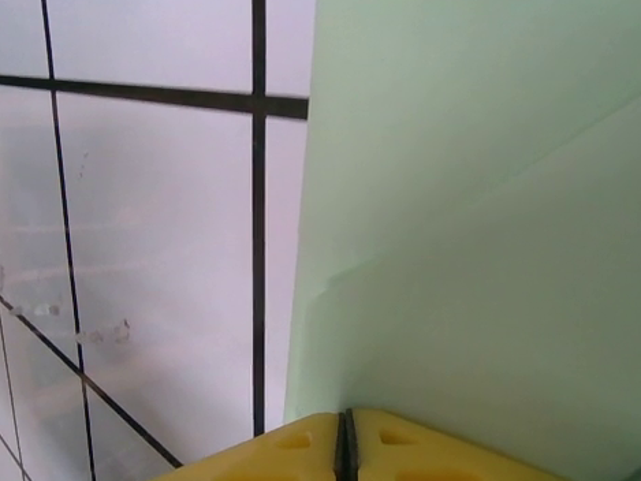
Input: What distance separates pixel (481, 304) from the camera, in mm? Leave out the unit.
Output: 73
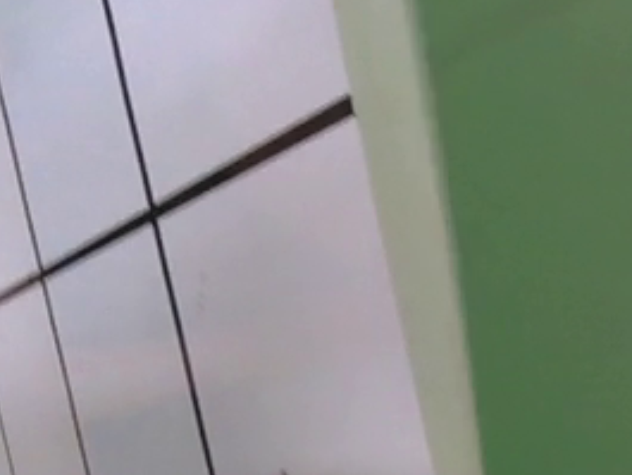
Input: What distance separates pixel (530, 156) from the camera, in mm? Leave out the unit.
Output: 130
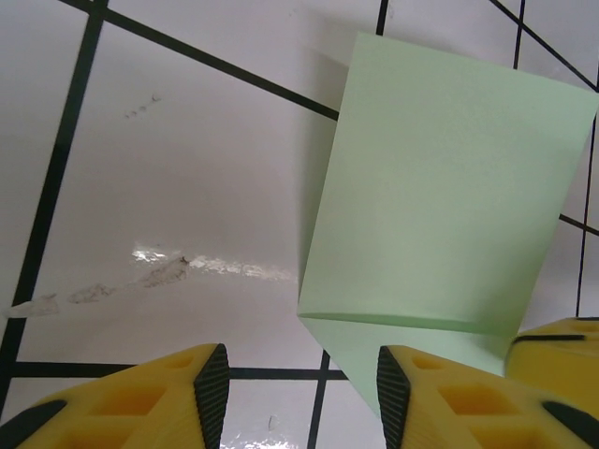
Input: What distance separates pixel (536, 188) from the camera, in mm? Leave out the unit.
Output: 144
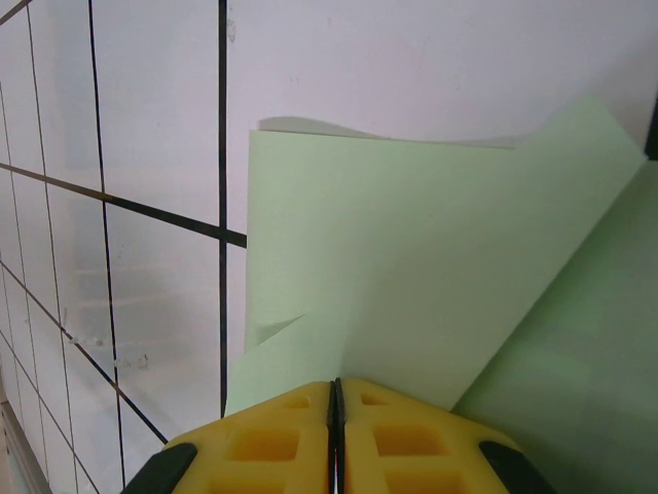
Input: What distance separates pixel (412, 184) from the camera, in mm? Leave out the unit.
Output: 76
